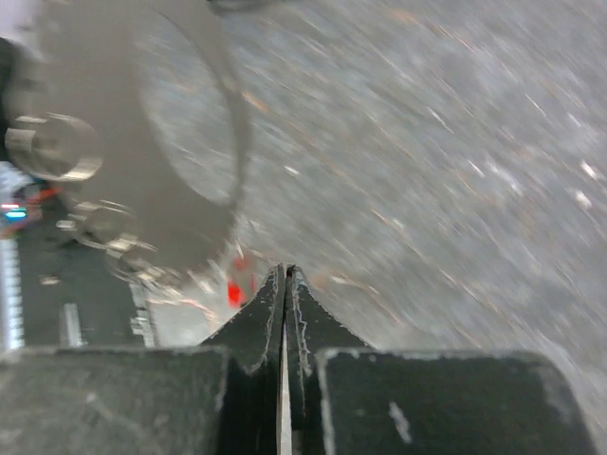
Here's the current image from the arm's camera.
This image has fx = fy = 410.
In the comparison between the red tag @ (236, 290) and the point at (327, 37), the closer to the camera is the red tag @ (236, 290).
Looking through the camera, the point at (183, 80) is about forty-four centimetres away.
The camera sees the point at (358, 43) at a depth of forty-one centimetres.
